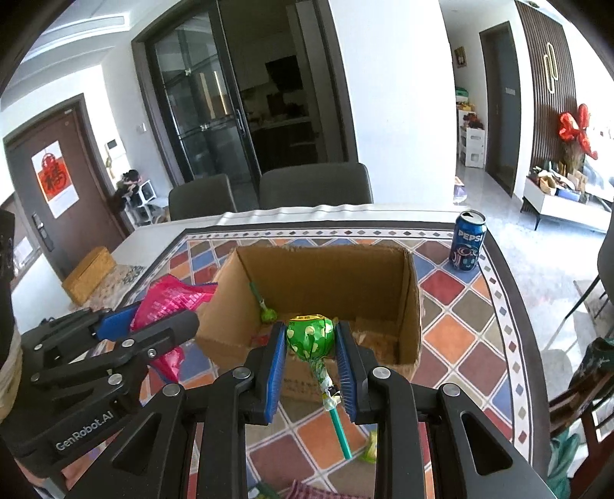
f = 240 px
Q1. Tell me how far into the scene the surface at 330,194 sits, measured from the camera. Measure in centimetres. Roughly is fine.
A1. 71

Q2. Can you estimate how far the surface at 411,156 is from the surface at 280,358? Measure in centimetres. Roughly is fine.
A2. 140

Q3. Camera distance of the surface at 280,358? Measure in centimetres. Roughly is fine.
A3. 9

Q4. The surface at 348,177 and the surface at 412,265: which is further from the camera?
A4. surface at 348,177

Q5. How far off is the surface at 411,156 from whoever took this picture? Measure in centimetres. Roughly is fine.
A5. 118

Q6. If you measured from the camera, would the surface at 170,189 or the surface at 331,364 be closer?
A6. surface at 331,364

